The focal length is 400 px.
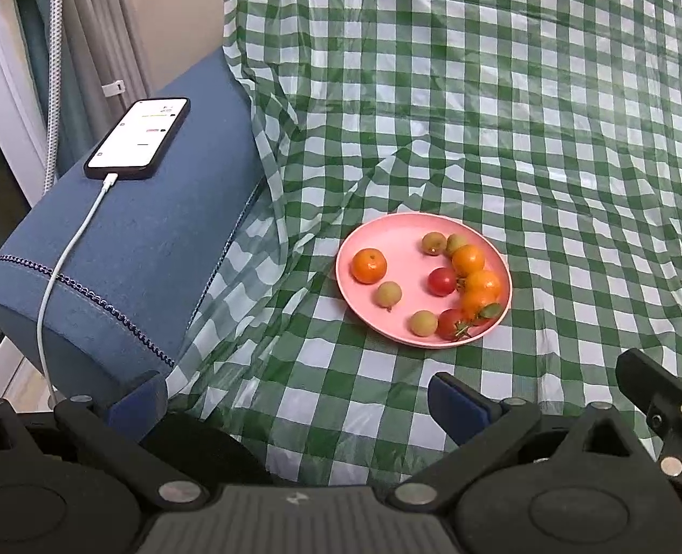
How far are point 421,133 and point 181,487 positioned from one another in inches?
26.43

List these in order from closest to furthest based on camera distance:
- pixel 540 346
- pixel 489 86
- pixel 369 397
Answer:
1. pixel 369 397
2. pixel 540 346
3. pixel 489 86

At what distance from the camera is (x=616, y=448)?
0.07 m

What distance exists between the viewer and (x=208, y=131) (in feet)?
1.37

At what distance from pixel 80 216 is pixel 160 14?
2.770ft

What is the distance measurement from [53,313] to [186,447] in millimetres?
151

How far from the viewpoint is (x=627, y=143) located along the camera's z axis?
573 millimetres

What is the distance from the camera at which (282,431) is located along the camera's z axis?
0.33 m

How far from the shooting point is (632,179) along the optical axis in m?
0.55

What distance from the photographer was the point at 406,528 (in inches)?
2.03

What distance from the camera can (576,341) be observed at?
1.261 ft

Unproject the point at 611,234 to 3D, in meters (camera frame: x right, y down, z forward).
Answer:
(0.412, -0.063, 0.502)

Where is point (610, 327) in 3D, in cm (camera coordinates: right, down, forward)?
(32.2, 5.8, 39.5)

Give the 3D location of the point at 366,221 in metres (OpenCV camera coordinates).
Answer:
(0.033, -0.072, 0.517)

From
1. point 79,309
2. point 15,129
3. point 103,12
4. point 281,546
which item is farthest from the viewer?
point 15,129

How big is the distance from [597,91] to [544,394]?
58.7 centimetres

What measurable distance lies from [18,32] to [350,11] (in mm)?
750

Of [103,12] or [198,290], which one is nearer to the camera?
[198,290]

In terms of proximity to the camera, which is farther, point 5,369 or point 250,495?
point 5,369

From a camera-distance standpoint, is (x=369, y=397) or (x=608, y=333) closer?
(x=369, y=397)

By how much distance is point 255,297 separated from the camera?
406 mm

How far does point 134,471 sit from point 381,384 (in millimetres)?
318

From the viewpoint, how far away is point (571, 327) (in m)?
0.40
